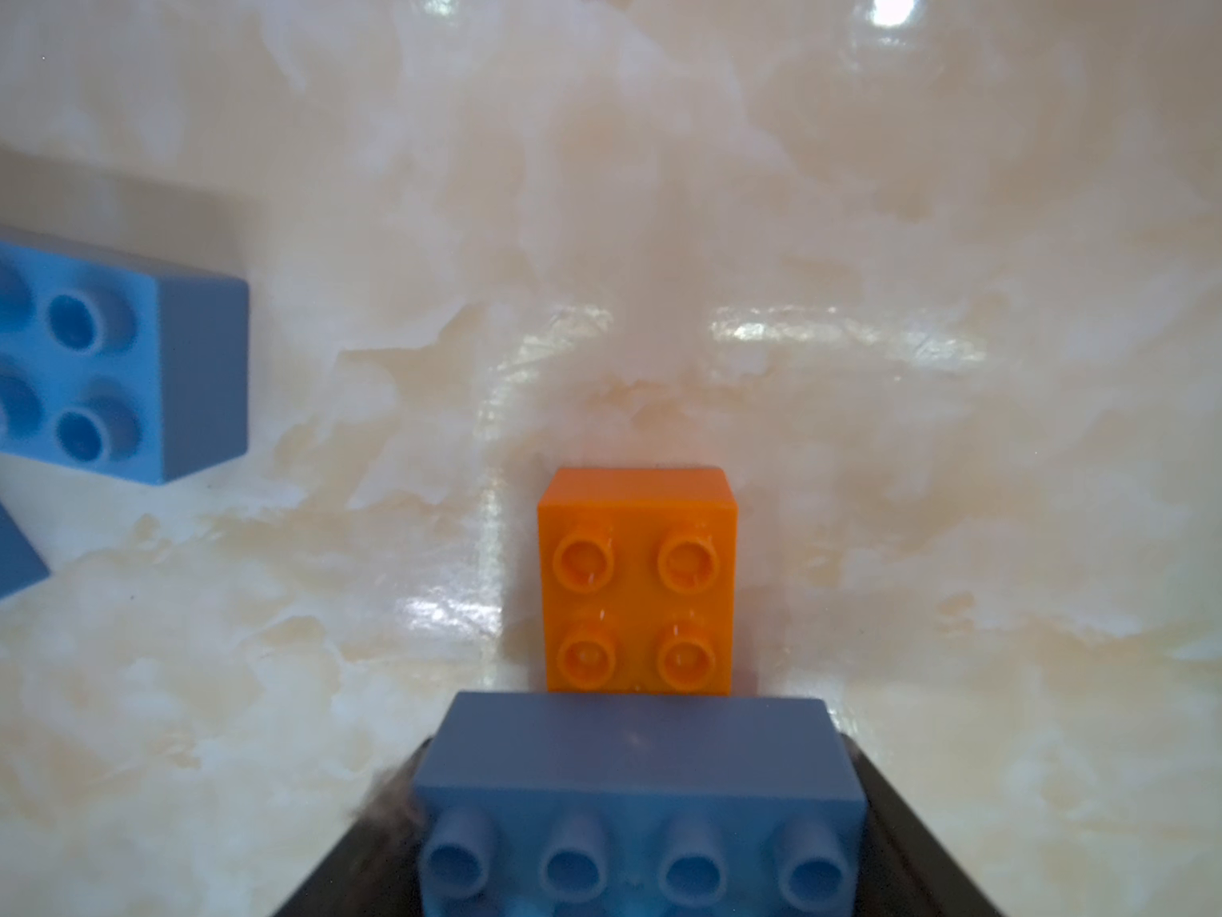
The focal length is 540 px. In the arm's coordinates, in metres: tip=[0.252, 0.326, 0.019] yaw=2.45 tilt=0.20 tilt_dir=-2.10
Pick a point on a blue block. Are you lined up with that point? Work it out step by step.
Blue block: pixel (644, 828)
Going straight down, the gripper lands at: (624, 780)
Error right in the image ≈ 0.003 m
Error up in the image ≈ 0.010 m (measured in the arm's xy plane; from this camera angle, the point appears below the landing spot)
Image right, in the arm's axes = (cos(yaw), sin(yaw)) = (cos(2.45), sin(2.45)) = (-0.770, 0.638)
Image up, in the arm's axes = (-sin(yaw), cos(yaw)) = (-0.638, -0.770)
Move = error right × image right + error up × image up = 0.003 × (-0.770, 0.638) + 0.010 × (-0.638, -0.770) = (-0.009, -0.006) m
Target = tip + move = (0.252, 0.326) + (-0.009, -0.006) = (0.243, 0.320) m
Length of the move = √((-0.009)² + (-0.006)²) = 0.011 m
Lined up (within 0.02 m)? 0.011 < 0.02, so yes
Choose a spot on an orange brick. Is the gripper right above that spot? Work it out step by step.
Orange brick: pixel (638, 531)
Going straight down, the gripper lands at: (624, 780)
Error right in the image ≈ 0.001 m
Error up in the image ≈ 0.045 m
Image right, in the arm's axes = (cos(yaw), sin(yaw)) = (cos(2.45), sin(2.45)) = (-0.770, 0.638)
Image up, in the arm's axes = (-sin(yaw), cos(yaw)) = (-0.638, -0.770)
Move = error right × image right + error up × image up = 0.001 × (-0.770, 0.638) + 0.045 × (-0.638, -0.770) = (-0.029, -0.034) m
Target = tip + move = (0.252, 0.326) + (-0.029, -0.034) = (0.223, 0.292) m
Length of the move = √((-0.029)² + (-0.034)²) = 0.045 m
Lined up (within 0.02 m)? 0.045 ≥ 0.02, so no
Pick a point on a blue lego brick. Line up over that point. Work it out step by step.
Blue lego brick: pixel (41, 348)
Going straight down, the gripper lands at: (624, 780)
Error right in the image ≈ -0.085 m
Error up in the image ≈ 0.068 m
Image right, in the arm's axes = (cos(yaw), sin(yaw)) = (cos(2.45), sin(2.45)) = (-0.770, 0.638)
Image up, in the arm's axes = (-sin(yaw), cos(yaw)) = (-0.638, -0.770)
Move = error right × image right + error up × image up = -0.085 × (-0.770, 0.638) + 0.068 × (-0.638, -0.770) = (0.022, -0.107) m
Target = tip + move = (0.252, 0.326) + (0.022, -0.107) = (0.274, 0.219) m
Length of the move = √(0.022² + (-0.107)²) = 0.109 m
Lined up before moving (within 0.02 m)? 0.109 ≥ 0.02, so no
